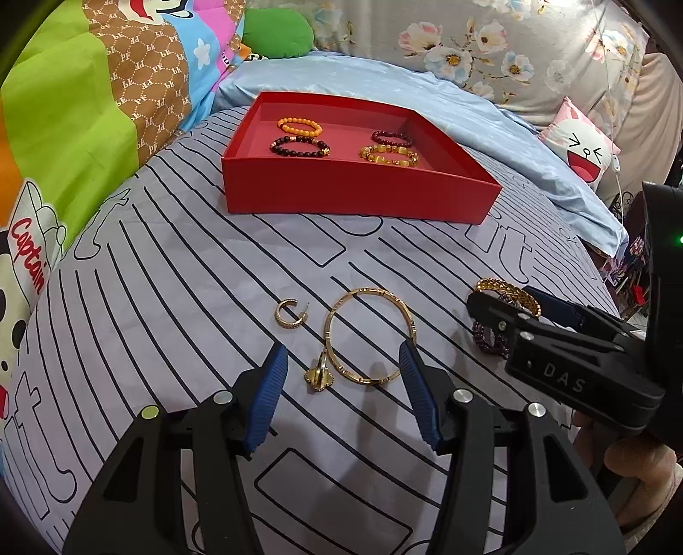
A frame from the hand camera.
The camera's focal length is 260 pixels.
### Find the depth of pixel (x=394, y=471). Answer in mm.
about 102 mm

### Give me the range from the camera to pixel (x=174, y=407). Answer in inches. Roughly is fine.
about 4 in

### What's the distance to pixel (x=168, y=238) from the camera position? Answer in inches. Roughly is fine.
about 7 in

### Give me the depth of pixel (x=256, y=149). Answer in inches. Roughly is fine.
about 10 in

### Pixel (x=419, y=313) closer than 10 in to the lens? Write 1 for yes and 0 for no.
1

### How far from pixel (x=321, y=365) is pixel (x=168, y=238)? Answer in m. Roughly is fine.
about 0.14 m

